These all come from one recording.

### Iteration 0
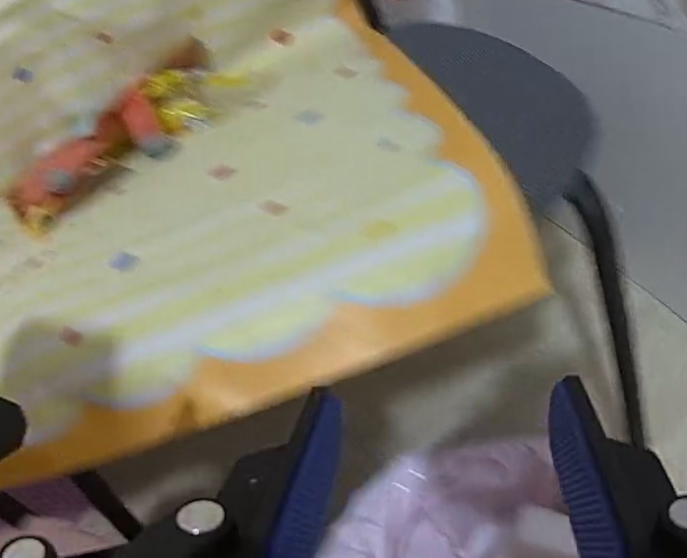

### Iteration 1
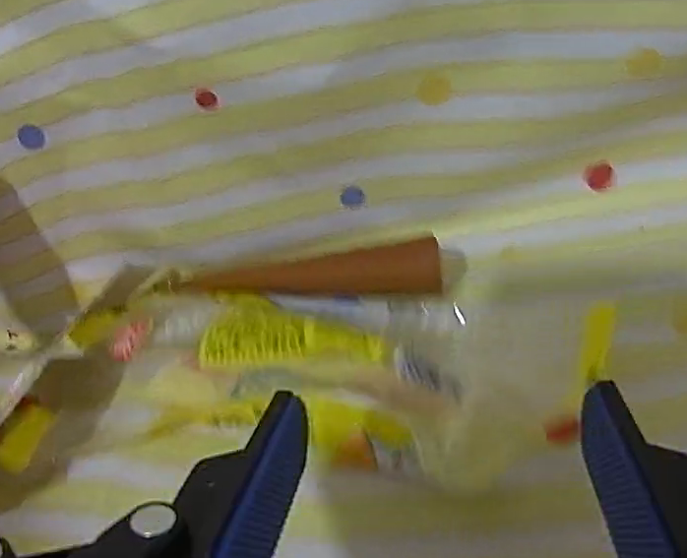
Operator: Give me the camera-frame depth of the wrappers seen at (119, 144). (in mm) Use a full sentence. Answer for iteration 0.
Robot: From the lens, the wrappers seen at (119, 144) are about 480 millimeters away.
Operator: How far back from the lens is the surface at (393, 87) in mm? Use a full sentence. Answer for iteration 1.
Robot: Measured from the camera, the surface at (393, 87) is 244 millimeters away.
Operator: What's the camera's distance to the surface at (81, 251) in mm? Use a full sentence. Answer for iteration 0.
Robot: From the lens, the surface at (81, 251) is about 390 millimeters away.
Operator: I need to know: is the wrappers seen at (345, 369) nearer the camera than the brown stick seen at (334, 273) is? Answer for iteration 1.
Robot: Yes
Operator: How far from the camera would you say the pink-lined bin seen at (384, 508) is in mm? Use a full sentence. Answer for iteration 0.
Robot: The depth of the pink-lined bin seen at (384, 508) is 400 millimeters.
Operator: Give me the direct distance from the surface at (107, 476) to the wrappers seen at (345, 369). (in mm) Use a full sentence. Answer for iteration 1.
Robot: distance from the surface at (107, 476) to the wrappers seen at (345, 369) is roughly 110 millimeters
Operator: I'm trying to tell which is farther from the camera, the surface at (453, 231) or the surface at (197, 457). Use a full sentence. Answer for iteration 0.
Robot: Of the pair the surface at (453, 231) and the surface at (197, 457), the one farther out is the surface at (197, 457).
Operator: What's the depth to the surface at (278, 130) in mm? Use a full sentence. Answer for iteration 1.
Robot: The camera is separated from the surface at (278, 130) by 259 millimeters.
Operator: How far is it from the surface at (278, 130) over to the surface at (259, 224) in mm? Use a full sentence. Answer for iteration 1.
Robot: distance from the surface at (278, 130) to the surface at (259, 224) is roughly 53 millimeters
